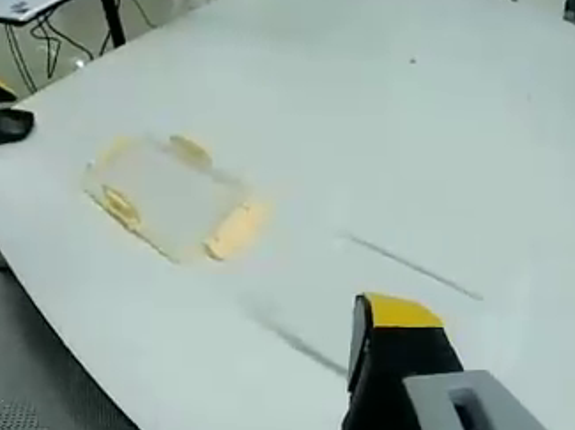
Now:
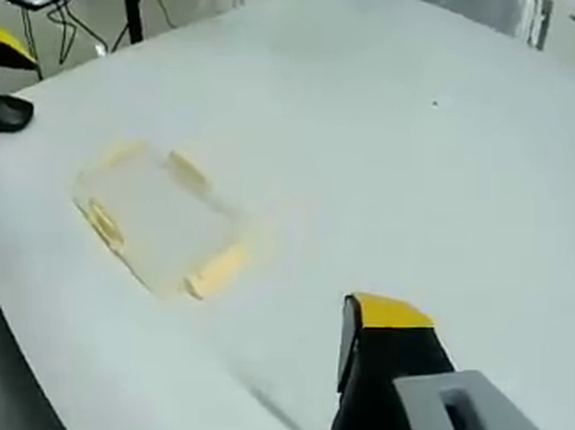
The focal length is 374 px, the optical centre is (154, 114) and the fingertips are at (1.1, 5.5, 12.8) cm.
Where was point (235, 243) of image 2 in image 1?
[244, 208]
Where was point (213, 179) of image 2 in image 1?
[212, 154]
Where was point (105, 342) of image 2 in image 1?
[135, 311]
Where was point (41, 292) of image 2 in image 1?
[69, 280]
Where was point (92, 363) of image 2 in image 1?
[126, 333]
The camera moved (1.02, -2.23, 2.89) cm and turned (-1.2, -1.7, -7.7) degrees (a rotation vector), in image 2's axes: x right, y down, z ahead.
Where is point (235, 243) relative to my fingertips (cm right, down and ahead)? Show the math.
Match in image 1: (244, 208)
Lens distortion: too large to triangulate
Depth ≈ 31.1 cm
Right of the camera ≈ 7.1 cm
Down from the camera ≈ 11.3 cm
From the fingertips = (right, down, depth) − fingertips = (7.1, 11.3, 31.1) − (1.1, 5.5, 12.8) = (6.0, 5.8, 18.3) cm
If I closed now, would that point be between the fingertips? no
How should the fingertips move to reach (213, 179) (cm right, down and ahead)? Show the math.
Match in image 1: (212, 154)
Lens distortion: small
With the camera's turn undone = (212, 154) rotated by (1.2, 1.7, 7.7) degrees = (218, 154)
Parallax in y = 154 − 179 = -25 px
Pixels from centre = 154 − 114 = 40 px
Depth = (focal length × move down − pixels from centre × move ahead) ÷ parallax = (374 × (-2.23) − 40 × 2.89) ÷ (-25) = (-834.02 − 115.6) ÷ (-25) = -949.62 ÷ (-25) = 38.0 cm
Right of the camera = (x − centre x) × depth ÷ focal length = (213 − 154) × 38.0 ÷ 374 = 6.0 cm
Down from the camera = (y − centre y) × depth ÷ focal length = (179 − 114) × 38.0 ÷ 374 = 6.6 cm
From the fingertips = (right, down, depth) − fingertips = (6.0, 6.6, 38.0) − (1.1, 5.5, 12.8) = (4.9, 1.1, 25.2) cm
If I closed now, would that point be between the fingertips? no
